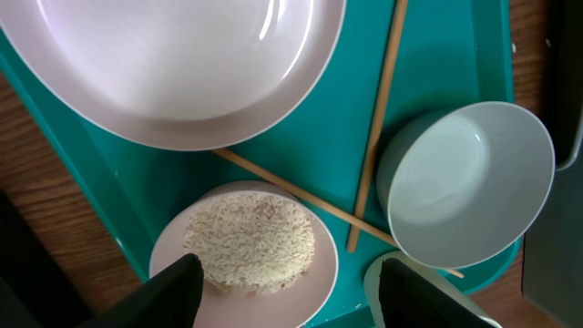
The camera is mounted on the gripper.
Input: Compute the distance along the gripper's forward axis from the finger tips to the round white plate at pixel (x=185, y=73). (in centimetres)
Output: about 12.1 cm
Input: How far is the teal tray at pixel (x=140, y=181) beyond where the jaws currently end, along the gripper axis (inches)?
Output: about 4.4 in
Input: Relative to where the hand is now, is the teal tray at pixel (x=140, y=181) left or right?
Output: left
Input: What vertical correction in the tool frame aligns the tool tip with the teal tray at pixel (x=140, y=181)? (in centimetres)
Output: 3.0 cm down
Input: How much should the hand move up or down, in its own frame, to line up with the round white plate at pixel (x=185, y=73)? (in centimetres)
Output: 4.2 cm up
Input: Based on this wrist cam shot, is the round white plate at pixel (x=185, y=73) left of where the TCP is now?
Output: yes
